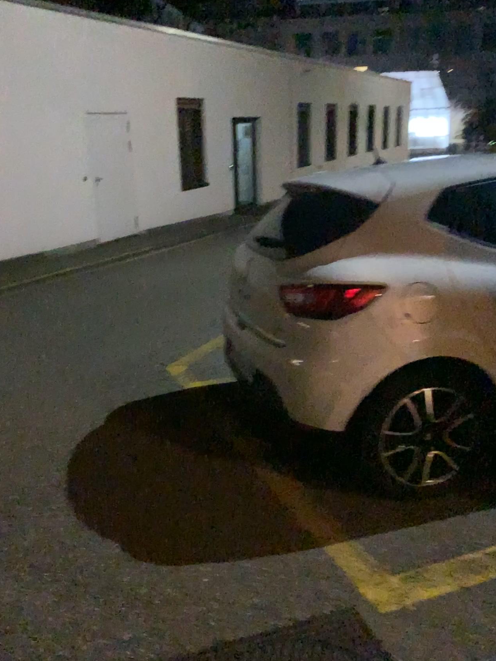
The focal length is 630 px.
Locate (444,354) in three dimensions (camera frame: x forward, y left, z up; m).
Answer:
(2.44, -0.76, -0.09)

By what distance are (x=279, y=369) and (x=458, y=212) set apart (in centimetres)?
105

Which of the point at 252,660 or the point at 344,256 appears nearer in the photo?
the point at 252,660

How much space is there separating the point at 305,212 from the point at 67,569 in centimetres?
180

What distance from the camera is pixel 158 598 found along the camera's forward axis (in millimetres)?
2161

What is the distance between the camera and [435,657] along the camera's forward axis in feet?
6.03

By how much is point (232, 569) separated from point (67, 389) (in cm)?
218

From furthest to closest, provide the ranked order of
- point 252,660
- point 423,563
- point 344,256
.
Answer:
point 344,256
point 423,563
point 252,660

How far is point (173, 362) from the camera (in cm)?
451

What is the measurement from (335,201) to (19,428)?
217 cm

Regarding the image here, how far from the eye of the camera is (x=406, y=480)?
2617 millimetres

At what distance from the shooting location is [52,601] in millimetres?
2159

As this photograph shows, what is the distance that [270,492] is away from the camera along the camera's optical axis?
279cm

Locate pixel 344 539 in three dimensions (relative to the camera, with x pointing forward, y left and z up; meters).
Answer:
(2.43, -0.37, -0.81)

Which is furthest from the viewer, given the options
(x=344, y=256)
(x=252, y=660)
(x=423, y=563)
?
(x=344, y=256)

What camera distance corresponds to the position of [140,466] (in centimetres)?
308

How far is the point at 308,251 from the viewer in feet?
9.05

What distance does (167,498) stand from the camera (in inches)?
109

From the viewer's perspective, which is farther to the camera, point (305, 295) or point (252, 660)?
point (305, 295)

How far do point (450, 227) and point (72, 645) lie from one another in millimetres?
2047

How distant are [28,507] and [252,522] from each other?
3.26 ft

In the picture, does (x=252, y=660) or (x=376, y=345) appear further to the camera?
(x=376, y=345)

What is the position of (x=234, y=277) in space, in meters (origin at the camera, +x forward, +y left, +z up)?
(3.53, 0.07, 0.30)
